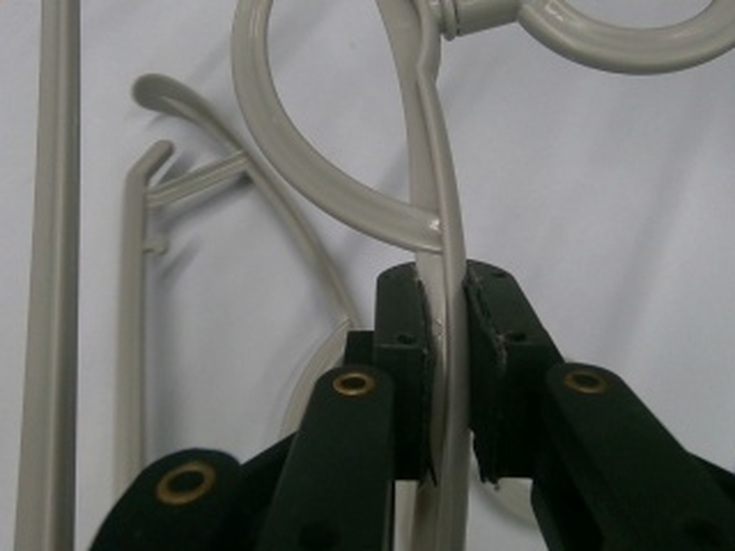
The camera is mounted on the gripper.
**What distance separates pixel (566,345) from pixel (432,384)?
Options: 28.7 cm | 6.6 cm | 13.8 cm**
13.8 cm

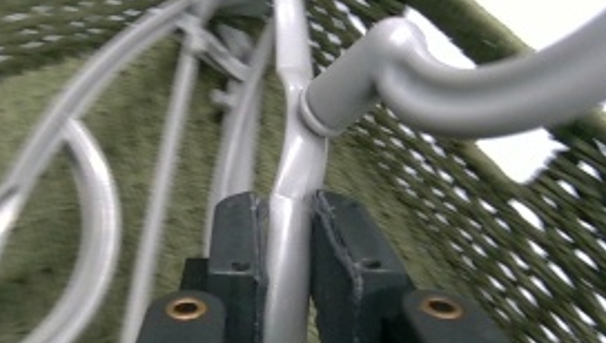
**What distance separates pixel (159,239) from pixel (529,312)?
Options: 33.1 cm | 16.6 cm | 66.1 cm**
16.6 cm

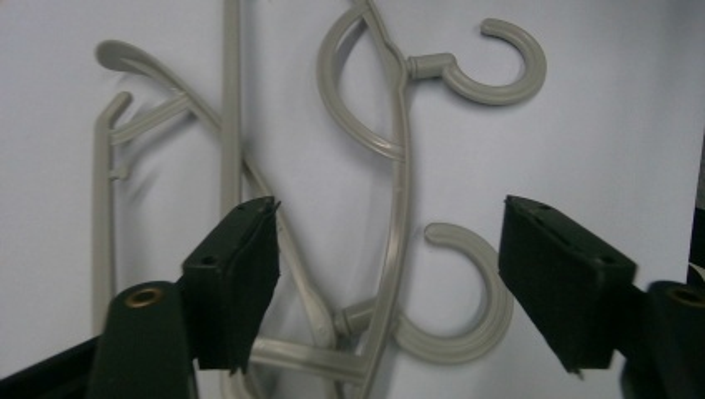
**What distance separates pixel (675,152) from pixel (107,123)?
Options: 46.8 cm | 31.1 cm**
31.1 cm

